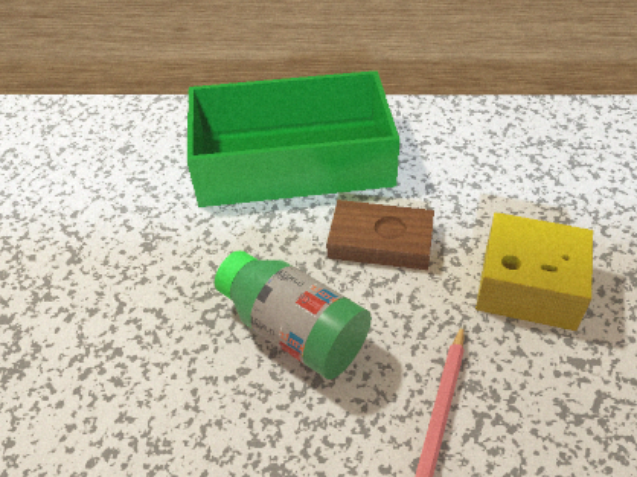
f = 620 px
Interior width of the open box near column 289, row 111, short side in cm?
Roughly 8.2 cm

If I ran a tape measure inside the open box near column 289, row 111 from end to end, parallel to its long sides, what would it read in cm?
Roughly 14.3 cm

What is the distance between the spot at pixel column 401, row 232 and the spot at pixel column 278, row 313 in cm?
Roughly 12.1 cm

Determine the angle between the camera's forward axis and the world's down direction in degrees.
Roughly 43 degrees

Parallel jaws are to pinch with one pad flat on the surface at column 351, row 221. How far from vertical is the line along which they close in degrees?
Roughly 0 degrees

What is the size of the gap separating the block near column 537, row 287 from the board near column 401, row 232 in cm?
Roughly 3.5 cm

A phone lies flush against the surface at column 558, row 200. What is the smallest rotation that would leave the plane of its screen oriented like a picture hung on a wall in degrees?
Roughly 90 degrees

